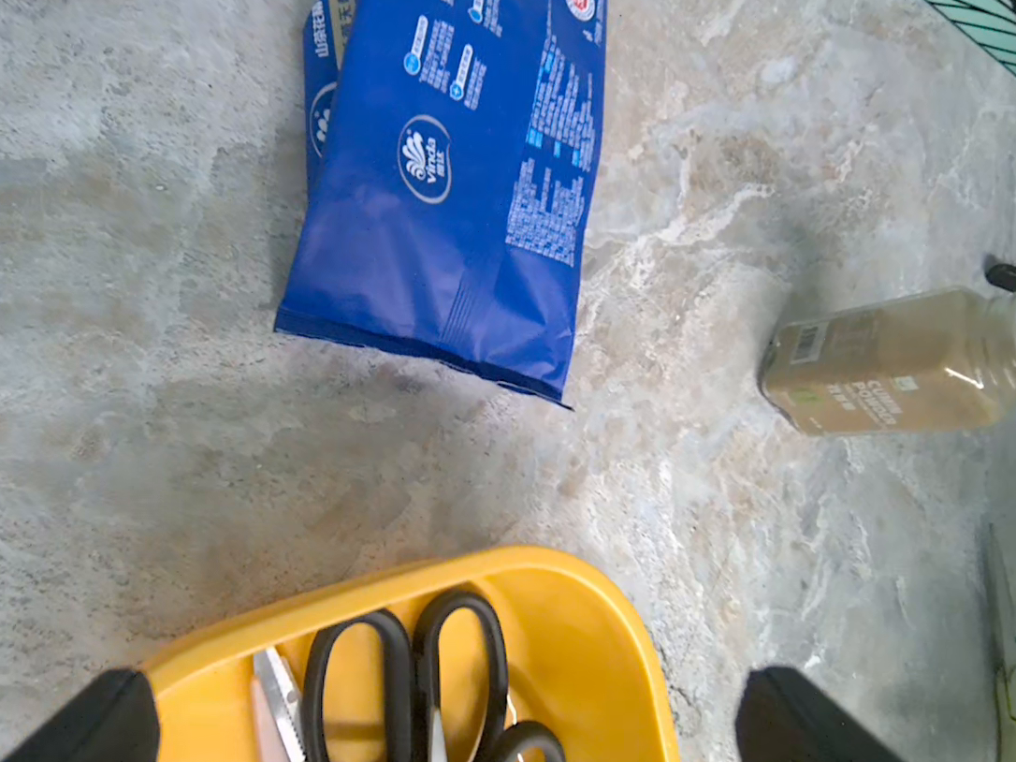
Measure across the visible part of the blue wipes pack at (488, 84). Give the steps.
True size ≈ 11.7 cm
Endpoints: (305, 67), (603, 96)
Size in pixels = √((603 − 305)² + (96 − 67)²) = 299 px
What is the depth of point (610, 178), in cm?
28.9
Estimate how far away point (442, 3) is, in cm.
21.5
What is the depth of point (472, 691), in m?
0.219
